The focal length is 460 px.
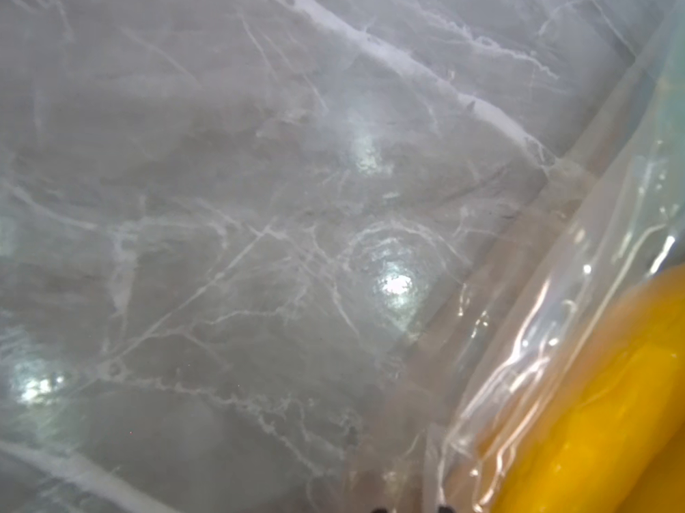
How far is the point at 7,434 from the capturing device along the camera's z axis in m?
0.109

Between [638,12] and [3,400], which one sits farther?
[638,12]

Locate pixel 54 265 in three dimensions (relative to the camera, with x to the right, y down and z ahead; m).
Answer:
(-0.062, 0.002, 0.114)

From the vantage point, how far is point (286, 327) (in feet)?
0.388

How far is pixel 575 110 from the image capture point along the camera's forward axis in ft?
0.441

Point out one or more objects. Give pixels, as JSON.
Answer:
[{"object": "zip-top bag", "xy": [590, 267]}]

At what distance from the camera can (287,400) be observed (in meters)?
0.117

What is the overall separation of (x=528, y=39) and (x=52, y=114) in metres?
0.127

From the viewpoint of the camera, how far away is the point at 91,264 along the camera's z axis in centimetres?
11.5

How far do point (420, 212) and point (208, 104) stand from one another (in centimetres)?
5.9

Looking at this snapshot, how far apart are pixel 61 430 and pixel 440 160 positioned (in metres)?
0.109

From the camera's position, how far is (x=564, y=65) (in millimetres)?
136

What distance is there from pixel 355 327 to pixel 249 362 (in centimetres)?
2.7

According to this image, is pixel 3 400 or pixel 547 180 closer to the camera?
pixel 3 400

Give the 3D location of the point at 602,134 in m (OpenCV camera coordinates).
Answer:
(0.082, -0.036, 0.135)

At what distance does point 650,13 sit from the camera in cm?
14.2

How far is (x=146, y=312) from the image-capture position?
11.5 cm
